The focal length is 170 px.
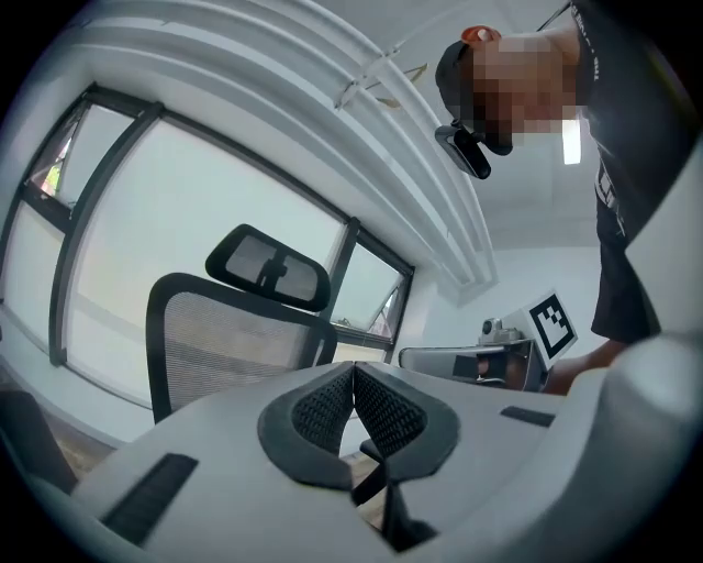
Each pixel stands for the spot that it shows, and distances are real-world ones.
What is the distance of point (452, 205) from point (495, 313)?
1.630 meters

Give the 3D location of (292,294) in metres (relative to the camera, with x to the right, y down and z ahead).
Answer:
(-0.187, 0.042, 0.502)

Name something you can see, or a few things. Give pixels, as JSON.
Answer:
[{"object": "mesh-backed office chair", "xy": [224, 331]}]

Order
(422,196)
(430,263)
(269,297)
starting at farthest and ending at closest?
(430,263) > (422,196) > (269,297)

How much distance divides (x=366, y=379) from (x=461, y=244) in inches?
71.40

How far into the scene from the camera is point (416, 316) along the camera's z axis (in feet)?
5.201

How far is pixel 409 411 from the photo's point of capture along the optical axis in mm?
60

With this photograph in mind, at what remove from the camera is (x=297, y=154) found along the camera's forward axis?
31.40 inches

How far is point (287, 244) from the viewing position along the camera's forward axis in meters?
1.064

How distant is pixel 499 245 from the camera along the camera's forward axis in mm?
1982

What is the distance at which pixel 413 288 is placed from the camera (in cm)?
173.7

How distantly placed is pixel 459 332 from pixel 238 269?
251.8 centimetres

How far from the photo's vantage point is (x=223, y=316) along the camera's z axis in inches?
13.34

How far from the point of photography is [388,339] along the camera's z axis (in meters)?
1.617

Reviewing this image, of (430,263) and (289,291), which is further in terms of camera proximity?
(430,263)

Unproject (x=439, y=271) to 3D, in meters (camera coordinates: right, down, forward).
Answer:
(0.922, -0.104, 1.620)

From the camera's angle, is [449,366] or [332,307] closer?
[449,366]

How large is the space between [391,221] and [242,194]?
1047mm
